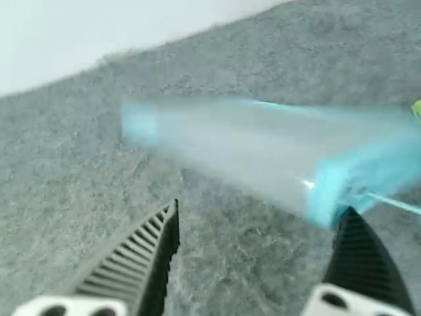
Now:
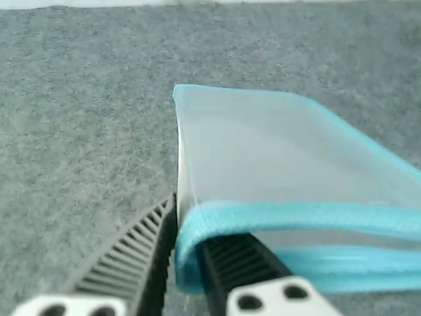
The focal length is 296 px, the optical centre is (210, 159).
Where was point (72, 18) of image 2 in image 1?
[19, 103]
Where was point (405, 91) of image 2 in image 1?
[327, 78]
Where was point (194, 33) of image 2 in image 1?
[131, 84]
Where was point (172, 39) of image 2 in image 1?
[112, 94]
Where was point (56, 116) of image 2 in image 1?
[22, 196]
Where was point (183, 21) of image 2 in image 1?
[119, 75]
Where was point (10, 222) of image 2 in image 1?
[1, 306]
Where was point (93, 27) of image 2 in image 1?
[38, 107]
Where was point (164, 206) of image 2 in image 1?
on the gripper
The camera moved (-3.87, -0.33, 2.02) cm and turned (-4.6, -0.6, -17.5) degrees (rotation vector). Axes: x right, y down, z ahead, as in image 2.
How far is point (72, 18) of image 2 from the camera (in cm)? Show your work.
Same point in image 1: (19, 103)
Lens distortion: small
With the camera's turn undone = (19, 103) rotated by (4.6, 0.6, 17.5) degrees = (48, 23)
Shift in x = 48 - 72 = -24 px
Pixels from centre = 48 - 210 = -162 px
Depth = (focal length * move right - pixels from centre * move ahead) / shift = (296 * (-3.87) - (-162) * 2.02) / (-24) = (-1145.52 - (-327.24)) / (-24) = -818.28 / (-24) = 34.1 cm
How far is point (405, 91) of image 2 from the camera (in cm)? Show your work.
Same point in image 1: (327, 78)
Lens distortion: small
With the camera's turn undone = (327, 78) rotated by (4.6, 0.6, 17.5) degrees = (356, 93)
Shift in x = 356 - 405 = -49 px
Pixels from centre = 356 - 210 = 146 px
Depth = (focal length * move right - pixels from centre * move ahead) / shift = (296 * (-3.87) - 146 * 2.02) / (-49) = (-1145.52 - 294.92) / (-49) = -1440.44 / (-49) = 29.4 cm
